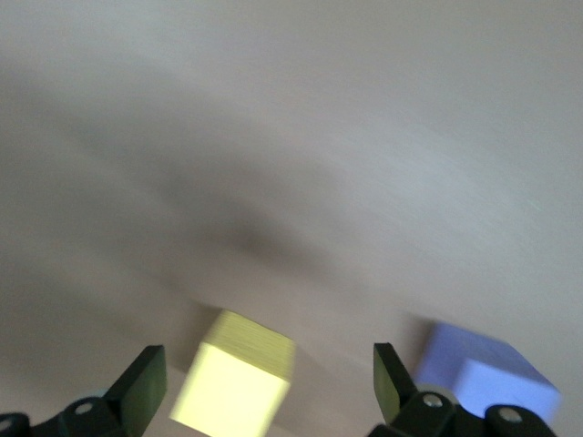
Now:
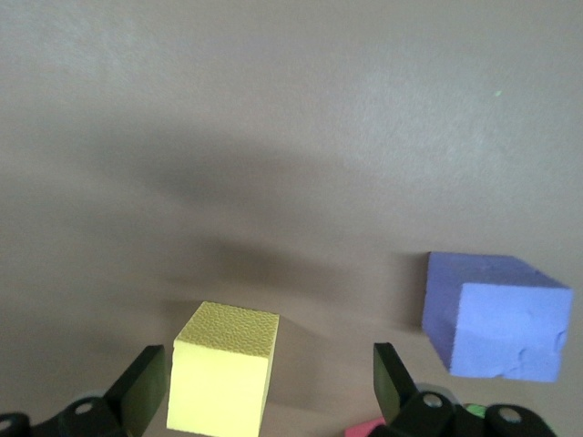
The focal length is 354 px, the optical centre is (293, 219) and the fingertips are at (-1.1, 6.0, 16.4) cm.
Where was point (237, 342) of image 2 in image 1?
[256, 357]
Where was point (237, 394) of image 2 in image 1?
[246, 404]
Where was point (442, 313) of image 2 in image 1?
[441, 379]
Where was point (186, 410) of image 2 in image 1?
[200, 408]
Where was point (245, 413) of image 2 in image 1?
[248, 423]
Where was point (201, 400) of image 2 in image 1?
[214, 401]
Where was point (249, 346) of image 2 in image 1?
[266, 363]
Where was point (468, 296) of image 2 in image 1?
[468, 370]
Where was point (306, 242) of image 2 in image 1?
[321, 277]
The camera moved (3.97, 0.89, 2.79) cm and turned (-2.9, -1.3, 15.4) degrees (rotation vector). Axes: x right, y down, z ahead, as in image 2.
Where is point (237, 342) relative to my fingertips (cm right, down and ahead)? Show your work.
Match in image 1: (256, 357)
Lens distortion: small
With the camera's turn undone = (256, 357) rotated by (2.9, 1.3, -15.4) degrees = (299, 340)
Disparity in x = 299 - 237 = 62 px
Pixels from centre = 299 - 293 = 6 px
Depth = (focal length * move right - pixels from centre * move ahead) / disparity = (354 * 3.97 - 6 * 2.79) / 62 = (1405.38 - 16.74) / 62 = 1388.64 / 62 = 22.4 cm
Right of the camera = (x - centre x) * depth / focal length = (237 - 293) * 22.4 / 354 = -3.5 cm
Down from the camera = (y - centre y) * depth / focal length = (342 - 219) * 22.4 / 354 = 7.8 cm
Offset = (right, down, depth) - fingertips = (-3.5, 7.8, 22.4) - (-1.1, 6.0, 16.4) = (-2.4, 1.8, 6.0) cm
Is that point where the fingertips would close? no
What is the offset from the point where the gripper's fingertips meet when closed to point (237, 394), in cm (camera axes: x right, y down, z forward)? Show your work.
Match in image 1: (246, 404)
Lens distortion: small
With the camera's turn undone = (246, 404) rotated by (2.9, 1.3, -15.4) degrees = (302, 386)
Disparity in x = 302 - 237 = 65 px
Pixels from centre = 302 - 293 = 9 px
Depth = (focal length * move right - pixels from centre * move ahead) / disparity = (354 * 3.97 - 9 * 2.79) / 65 = (1405.38 - 25.11) / 65 = 1380.27 / 65 = 21.2 cm
Right of the camera = (x - centre x) * depth / focal length = (237 - 293) * 21.2 / 354 = -3.4 cm
Down from the camera = (y - centre y) * depth / focal length = (394 - 219) * 21.2 / 354 = 10.5 cm
Offset = (right, down, depth) - fingertips = (-3.4, 10.5, 21.2) - (-1.1, 6.0, 16.4) = (-2.3, 4.5, 4.8) cm
Is that point where the fingertips would close? no
